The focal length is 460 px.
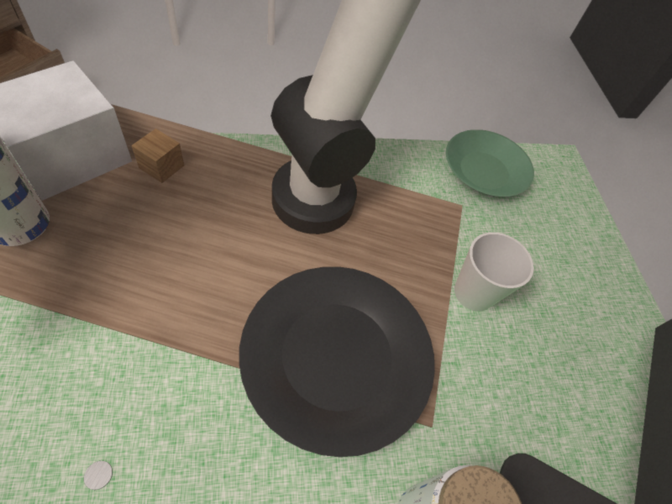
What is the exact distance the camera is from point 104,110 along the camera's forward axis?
0.554m

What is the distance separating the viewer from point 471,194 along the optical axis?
69.2 cm

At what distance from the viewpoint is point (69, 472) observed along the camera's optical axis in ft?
1.410

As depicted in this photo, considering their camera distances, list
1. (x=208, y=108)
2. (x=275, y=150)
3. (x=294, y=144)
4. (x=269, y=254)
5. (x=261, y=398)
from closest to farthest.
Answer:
(x=261, y=398) < (x=294, y=144) < (x=269, y=254) < (x=275, y=150) < (x=208, y=108)

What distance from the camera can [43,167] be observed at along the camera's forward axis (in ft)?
1.811

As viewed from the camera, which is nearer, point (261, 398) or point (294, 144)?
point (261, 398)

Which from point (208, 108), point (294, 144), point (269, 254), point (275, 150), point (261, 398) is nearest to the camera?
point (261, 398)

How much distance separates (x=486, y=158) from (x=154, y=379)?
57.7cm

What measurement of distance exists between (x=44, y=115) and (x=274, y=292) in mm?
341

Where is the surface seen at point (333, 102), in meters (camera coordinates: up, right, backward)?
(0.153, -0.002, -0.469)

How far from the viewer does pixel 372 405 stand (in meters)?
0.492

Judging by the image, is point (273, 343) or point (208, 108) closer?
point (273, 343)

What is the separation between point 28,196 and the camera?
0.514 meters

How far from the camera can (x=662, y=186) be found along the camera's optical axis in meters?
1.754

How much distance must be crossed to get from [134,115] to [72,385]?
406mm

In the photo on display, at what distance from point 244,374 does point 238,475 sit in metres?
0.096

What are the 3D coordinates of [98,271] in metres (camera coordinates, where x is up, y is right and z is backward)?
(-0.023, -0.281, -0.541)

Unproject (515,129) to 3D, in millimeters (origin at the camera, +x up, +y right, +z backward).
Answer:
(488, 716, -1823)

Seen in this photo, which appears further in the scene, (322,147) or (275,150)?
(275,150)

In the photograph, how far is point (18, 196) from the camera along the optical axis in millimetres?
497

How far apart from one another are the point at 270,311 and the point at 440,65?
1.790m

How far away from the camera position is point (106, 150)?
59.6 centimetres

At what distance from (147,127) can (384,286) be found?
423 mm
